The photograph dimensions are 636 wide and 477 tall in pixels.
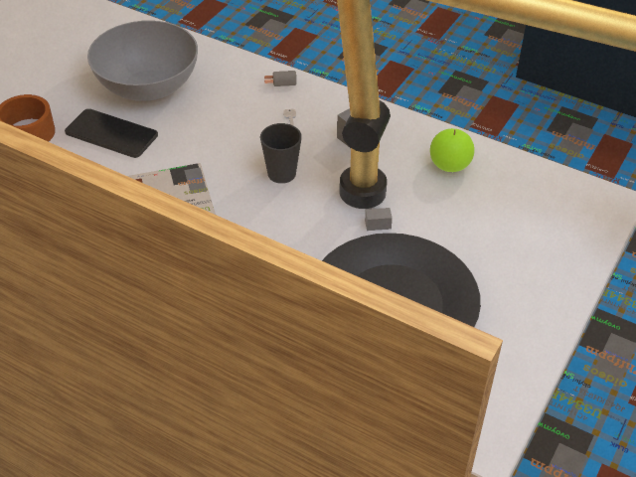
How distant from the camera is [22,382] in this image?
3.550ft

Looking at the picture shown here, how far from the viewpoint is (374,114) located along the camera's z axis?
4.693ft

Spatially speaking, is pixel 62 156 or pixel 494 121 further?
pixel 494 121

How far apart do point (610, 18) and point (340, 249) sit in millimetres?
504

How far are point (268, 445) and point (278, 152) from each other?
73.3 cm

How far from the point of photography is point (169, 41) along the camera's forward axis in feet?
5.862

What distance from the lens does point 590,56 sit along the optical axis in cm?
274.6

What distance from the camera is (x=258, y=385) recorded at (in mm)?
804

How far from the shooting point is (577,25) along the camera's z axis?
4.154ft

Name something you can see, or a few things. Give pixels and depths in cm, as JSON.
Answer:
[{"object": "cup", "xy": [281, 151], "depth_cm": 152.4}, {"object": "bowl", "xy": [143, 59], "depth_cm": 179.5}]

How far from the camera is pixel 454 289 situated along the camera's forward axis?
141.8 cm

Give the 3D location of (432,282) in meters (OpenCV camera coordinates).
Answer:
(0.170, 0.066, 1.436)

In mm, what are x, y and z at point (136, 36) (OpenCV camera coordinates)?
(-335, -374, 1787)

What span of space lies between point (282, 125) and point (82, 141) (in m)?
0.357

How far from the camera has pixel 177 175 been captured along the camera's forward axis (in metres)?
1.583

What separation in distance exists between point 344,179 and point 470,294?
0.942ft

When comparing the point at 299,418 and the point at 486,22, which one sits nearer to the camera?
the point at 299,418

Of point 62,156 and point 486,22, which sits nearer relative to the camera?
point 62,156
